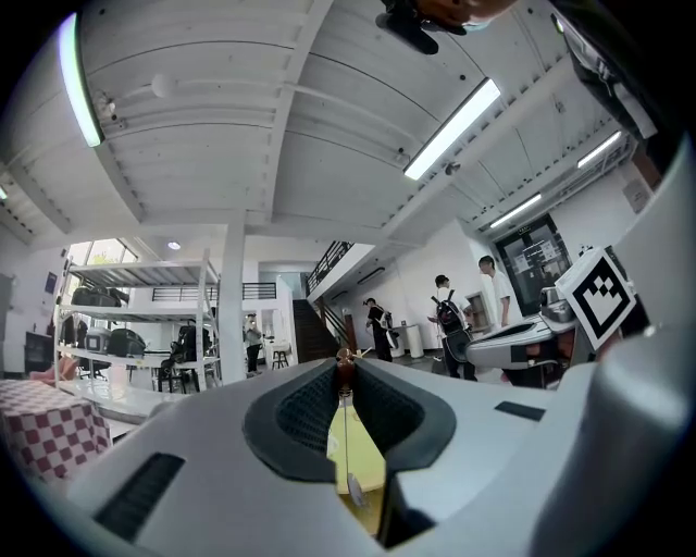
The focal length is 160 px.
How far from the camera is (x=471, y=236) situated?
283.7 cm

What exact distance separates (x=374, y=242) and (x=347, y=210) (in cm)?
82.5

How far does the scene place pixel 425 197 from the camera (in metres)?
2.051

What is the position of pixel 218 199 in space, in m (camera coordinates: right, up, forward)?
(-1.591, 0.997, 1.632)

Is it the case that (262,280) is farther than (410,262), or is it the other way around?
(262,280)

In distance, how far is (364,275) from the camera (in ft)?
16.262

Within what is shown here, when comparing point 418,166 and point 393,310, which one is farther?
point 393,310

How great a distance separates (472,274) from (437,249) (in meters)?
0.903

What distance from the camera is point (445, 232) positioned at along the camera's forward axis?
2981 millimetres

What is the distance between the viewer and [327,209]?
7.453ft

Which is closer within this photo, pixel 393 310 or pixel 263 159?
pixel 263 159

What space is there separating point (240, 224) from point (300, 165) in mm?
1047

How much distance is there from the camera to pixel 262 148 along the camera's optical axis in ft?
4.037

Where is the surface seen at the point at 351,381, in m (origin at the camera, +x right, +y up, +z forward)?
(0.005, -0.070, 0.100)

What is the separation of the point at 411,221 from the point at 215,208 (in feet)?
10.338

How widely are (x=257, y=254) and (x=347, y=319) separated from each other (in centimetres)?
562.8

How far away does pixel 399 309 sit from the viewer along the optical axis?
415.6 centimetres

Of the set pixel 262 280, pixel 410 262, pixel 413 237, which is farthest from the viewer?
pixel 262 280

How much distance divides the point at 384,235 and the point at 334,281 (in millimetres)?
2321

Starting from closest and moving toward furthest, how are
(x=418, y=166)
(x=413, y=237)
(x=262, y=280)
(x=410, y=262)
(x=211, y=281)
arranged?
(x=418, y=166), (x=211, y=281), (x=413, y=237), (x=410, y=262), (x=262, y=280)

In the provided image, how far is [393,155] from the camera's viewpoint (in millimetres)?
1534

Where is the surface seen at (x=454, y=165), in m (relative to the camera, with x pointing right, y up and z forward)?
(1.148, 1.193, 1.333)

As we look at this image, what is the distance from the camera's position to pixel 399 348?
3.821 meters
